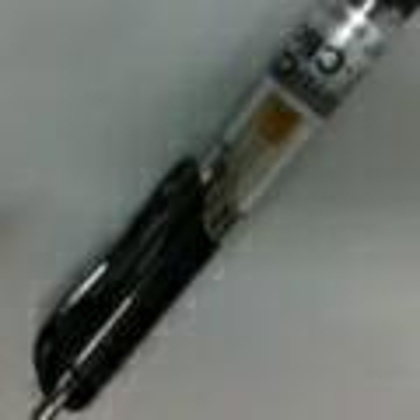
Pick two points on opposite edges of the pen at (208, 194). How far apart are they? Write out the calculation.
Actual size ≈ 1.4 cm
Endpoints: (175, 166), (239, 220)
Apparent size = √((239 - 175)² + (220 - 166)²) = 84 px
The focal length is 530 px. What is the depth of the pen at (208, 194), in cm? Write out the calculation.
Distance from the camera = focal length · actual size / apparent size = 530 · 1.4 / 84 = 8.8 cm
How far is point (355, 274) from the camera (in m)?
0.100
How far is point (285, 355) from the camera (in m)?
0.106
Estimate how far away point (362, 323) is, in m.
0.103
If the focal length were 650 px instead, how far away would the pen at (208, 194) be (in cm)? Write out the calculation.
Distance from the camera = focal length · actual size / apparent size = 650 · 1.4 / 84 = 10.8 cm
